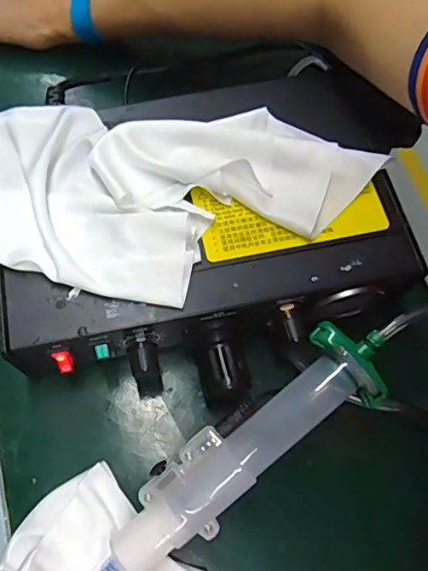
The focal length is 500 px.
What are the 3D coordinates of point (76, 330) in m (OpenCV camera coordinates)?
(-0.074, 0.025, 0.262)

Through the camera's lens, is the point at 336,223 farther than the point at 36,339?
Yes

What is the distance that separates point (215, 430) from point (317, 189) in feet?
0.49

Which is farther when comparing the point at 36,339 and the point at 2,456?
the point at 2,456

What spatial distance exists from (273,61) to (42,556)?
0.37 meters

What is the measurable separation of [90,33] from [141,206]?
0.608 feet

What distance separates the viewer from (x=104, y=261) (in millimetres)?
269

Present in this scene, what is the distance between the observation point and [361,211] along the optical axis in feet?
0.99

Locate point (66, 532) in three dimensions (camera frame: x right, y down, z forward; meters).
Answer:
(-0.083, 0.137, 0.268)

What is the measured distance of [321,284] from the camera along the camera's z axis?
11.26 inches

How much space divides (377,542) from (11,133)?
0.37m

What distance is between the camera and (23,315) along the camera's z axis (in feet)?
0.86

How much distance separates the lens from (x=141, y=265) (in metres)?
0.27

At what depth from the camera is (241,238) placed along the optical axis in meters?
0.29

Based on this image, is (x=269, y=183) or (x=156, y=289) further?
(x=269, y=183)

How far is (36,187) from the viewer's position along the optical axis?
282mm

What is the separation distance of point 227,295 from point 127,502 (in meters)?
0.13

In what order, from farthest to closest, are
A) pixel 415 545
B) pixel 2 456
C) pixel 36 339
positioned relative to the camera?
pixel 415 545
pixel 2 456
pixel 36 339

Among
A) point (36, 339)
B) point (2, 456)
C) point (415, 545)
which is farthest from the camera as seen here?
point (415, 545)

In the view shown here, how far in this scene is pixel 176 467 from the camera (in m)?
0.26

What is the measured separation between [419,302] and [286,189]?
0.391 ft

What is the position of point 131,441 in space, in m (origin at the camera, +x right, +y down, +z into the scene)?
(-0.051, 0.096, 0.302)

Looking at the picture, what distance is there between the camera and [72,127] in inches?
12.05
